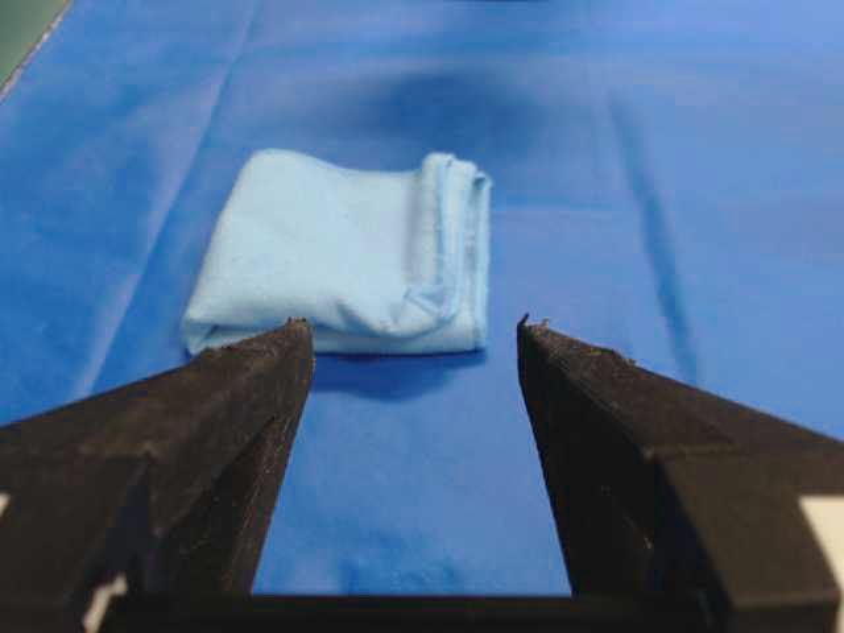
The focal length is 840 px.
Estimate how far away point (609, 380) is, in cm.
12.1
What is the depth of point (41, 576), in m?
0.087
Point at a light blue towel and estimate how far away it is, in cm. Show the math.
Position in the image: (376, 256)
Opposite edges: (207, 250), (488, 256)
Apparent size = sqrt((488 - 207)^2 + (256 - 250)^2) = 281 px
Real size: about 14.7 cm
Distance from the camera = focal length * real size / apparent size = 840 * 14.7 / 281 = 43.9 cm
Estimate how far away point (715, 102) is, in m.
0.557
